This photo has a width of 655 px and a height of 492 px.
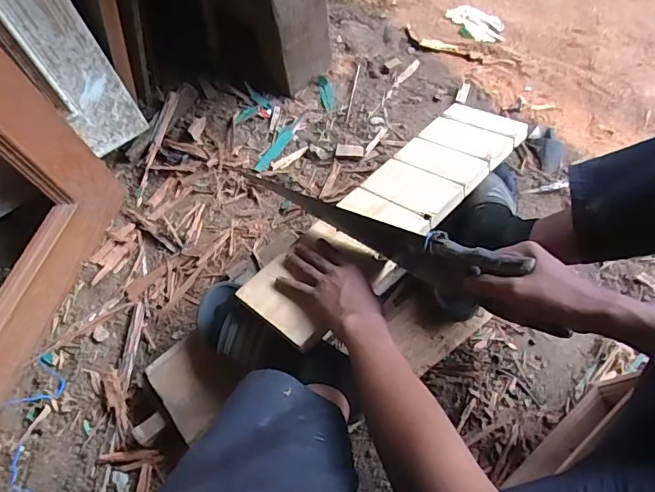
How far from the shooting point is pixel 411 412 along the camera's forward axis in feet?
1.258

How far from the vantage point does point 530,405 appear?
0.680m

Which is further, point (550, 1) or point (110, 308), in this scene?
point (550, 1)

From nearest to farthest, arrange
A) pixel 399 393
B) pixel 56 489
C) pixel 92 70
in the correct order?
pixel 399 393 < pixel 56 489 < pixel 92 70

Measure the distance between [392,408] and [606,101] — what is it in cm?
77.2

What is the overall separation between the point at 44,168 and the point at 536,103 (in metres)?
0.839

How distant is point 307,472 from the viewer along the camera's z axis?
32.7 centimetres

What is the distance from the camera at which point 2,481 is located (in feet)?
2.136

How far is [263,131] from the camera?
2.989ft

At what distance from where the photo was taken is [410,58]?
95.6 centimetres

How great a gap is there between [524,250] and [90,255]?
0.687 meters

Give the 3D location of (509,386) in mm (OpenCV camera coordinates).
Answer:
(262, 202, 689)

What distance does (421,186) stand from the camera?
2.198 feet

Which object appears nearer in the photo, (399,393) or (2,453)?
(399,393)

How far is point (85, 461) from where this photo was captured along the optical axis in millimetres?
670

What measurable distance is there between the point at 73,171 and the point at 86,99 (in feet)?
0.383

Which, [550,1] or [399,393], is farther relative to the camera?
[550,1]

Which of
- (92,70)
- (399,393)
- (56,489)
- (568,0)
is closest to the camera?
(399,393)

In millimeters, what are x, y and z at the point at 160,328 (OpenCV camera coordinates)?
(-264, 131, 757)

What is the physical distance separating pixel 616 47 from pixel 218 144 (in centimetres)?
78.0

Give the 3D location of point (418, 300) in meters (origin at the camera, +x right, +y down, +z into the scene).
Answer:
(0.131, 0.078, 0.686)

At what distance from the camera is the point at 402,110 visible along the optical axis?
0.910 metres

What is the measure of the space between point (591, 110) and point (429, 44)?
334 millimetres
